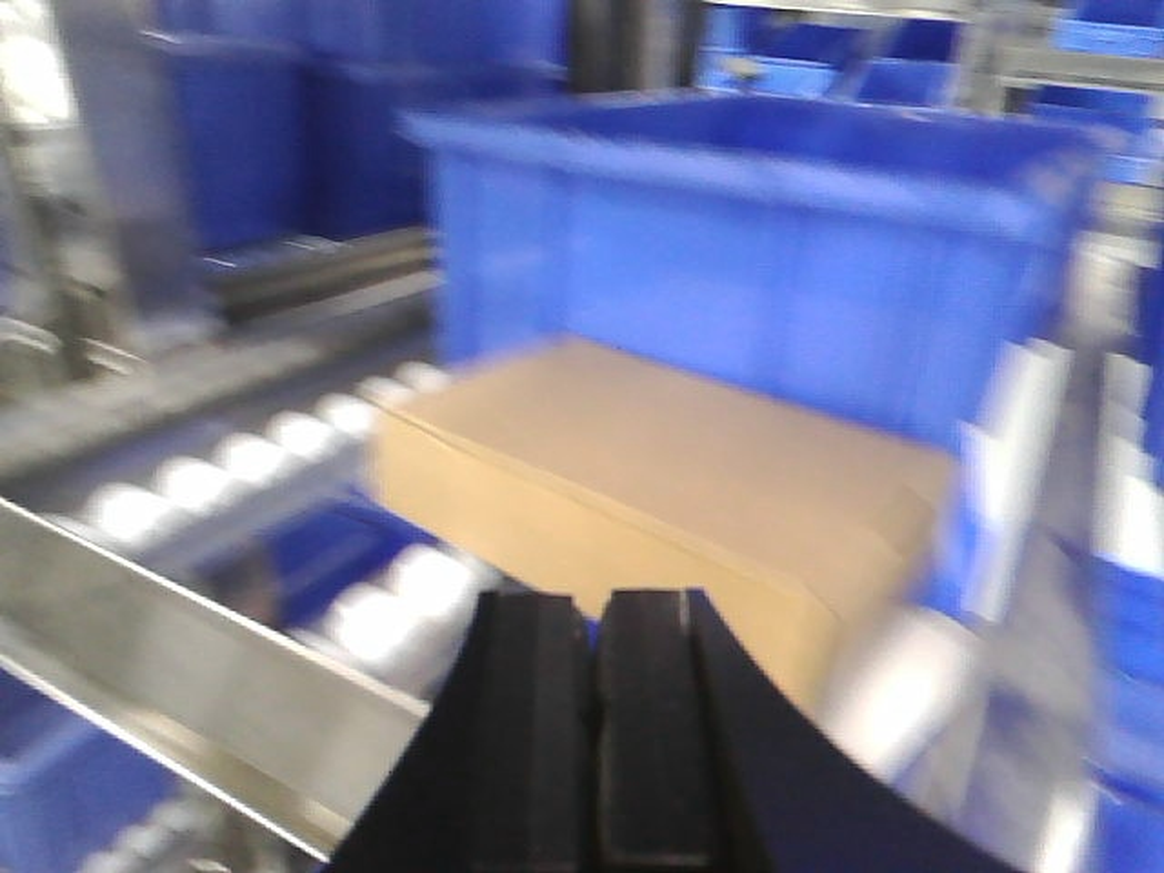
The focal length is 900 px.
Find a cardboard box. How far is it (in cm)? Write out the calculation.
Location: (595, 471)
Opposite edges: (397, 407), (905, 591)
Size in pixels = sqrt((905 - 397)^2 + (591 - 407)^2) = 540 px
Actual size: about 23.8 cm
Distance from the camera = focal length * actual size / size in pixels = 900 * 23.8 / 540 = 39.7 cm
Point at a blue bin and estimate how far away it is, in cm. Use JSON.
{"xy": [237, 90], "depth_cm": 80.1}
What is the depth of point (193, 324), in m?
0.569
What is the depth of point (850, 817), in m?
0.071
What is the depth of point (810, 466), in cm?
39.5
